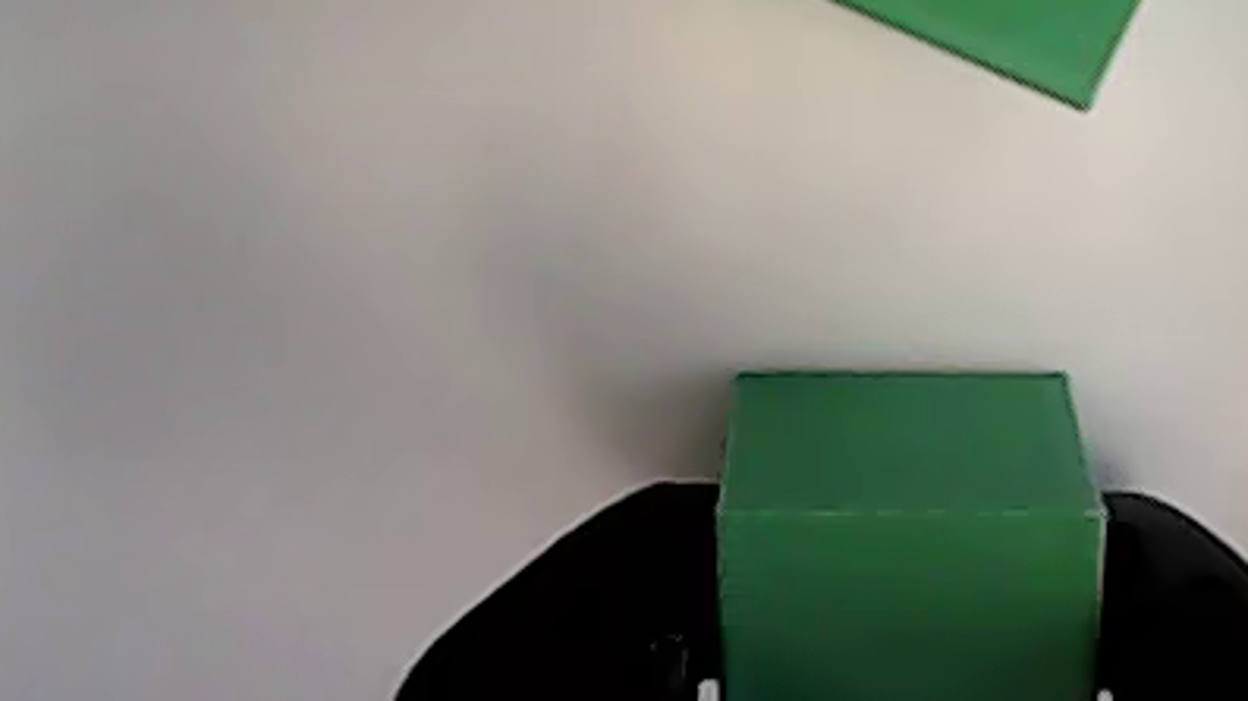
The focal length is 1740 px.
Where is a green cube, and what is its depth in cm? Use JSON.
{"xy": [910, 517], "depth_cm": 9.6}
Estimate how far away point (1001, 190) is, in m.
0.111
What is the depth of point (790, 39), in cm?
10.8
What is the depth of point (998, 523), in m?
0.096
